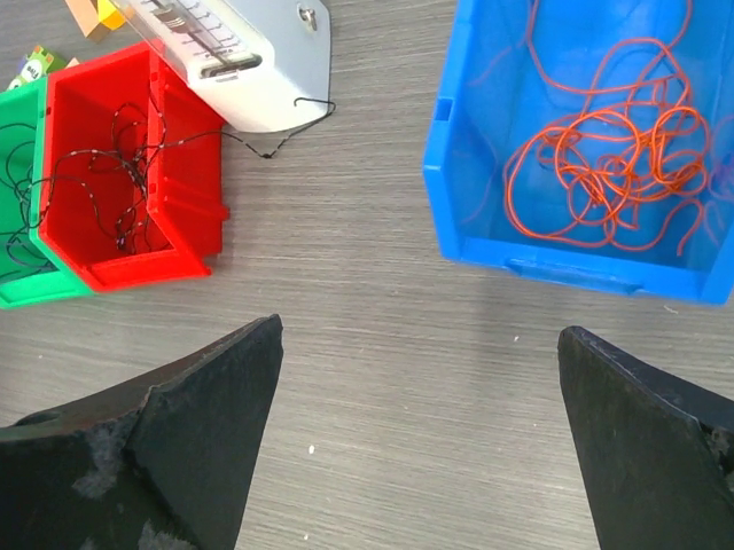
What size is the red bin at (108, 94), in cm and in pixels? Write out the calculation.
Actual size ≈ 18.6 cm
Edges: (122, 49), (137, 285)
Size in the image = √((137 - 122)² + (285 - 49)²) = 236 px
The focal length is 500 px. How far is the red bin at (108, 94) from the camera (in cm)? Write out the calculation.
Depth = focal length · actual size / size in the image = 500 · 18.6 / 236 = 39.4 cm
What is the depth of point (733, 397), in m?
0.28
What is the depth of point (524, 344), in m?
0.33
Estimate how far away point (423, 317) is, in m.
0.35
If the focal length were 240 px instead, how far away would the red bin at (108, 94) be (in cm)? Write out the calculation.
Depth = focal length · actual size / size in the image = 240 · 18.6 / 236 = 18.9 cm
